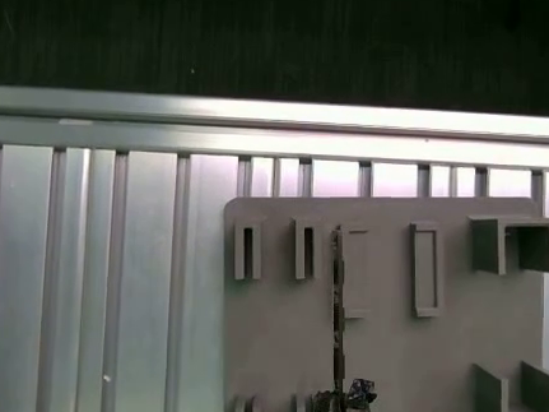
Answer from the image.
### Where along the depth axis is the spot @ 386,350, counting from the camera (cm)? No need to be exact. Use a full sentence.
From the viewpoint of this photo, the spot @ 386,350 is 32cm away.

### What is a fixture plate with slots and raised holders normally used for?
Holding parts in place

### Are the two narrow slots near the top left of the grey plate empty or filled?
The two narrow slots near the top left of the grey plate look empty.

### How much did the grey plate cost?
The photo can't show what the grey plate cost, so I can't tell.

